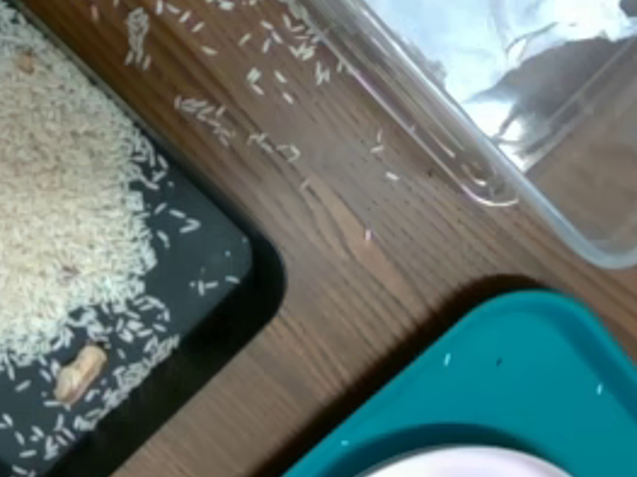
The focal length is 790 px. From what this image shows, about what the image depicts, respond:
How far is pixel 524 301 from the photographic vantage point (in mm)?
364

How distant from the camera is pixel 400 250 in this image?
1.187ft

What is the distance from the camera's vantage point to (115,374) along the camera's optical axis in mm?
349

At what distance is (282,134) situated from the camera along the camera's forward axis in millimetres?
341

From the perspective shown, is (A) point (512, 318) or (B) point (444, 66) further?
(A) point (512, 318)

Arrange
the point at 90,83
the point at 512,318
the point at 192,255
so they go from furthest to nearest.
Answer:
the point at 512,318 → the point at 192,255 → the point at 90,83

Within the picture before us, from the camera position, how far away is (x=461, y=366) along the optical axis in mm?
376

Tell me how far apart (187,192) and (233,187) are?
20 millimetres

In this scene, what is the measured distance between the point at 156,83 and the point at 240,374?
0.442 feet

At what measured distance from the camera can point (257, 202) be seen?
346 millimetres

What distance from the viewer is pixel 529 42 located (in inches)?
13.16

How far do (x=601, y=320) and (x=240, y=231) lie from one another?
185 mm

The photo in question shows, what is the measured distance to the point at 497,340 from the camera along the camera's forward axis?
1.231 feet

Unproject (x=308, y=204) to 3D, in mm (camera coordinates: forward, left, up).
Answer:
(350, 4, 15)

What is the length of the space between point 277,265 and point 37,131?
11.4cm

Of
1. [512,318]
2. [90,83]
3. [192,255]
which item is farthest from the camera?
[512,318]

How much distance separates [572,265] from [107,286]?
217 millimetres

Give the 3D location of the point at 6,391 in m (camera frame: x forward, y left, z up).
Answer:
(0.342, 0.133, -0.065)

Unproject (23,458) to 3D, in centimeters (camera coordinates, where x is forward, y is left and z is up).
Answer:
(35.2, 12.9, -9.7)

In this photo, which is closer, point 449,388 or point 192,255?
point 192,255

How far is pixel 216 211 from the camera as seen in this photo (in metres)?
0.341

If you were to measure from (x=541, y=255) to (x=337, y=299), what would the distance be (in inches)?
3.96
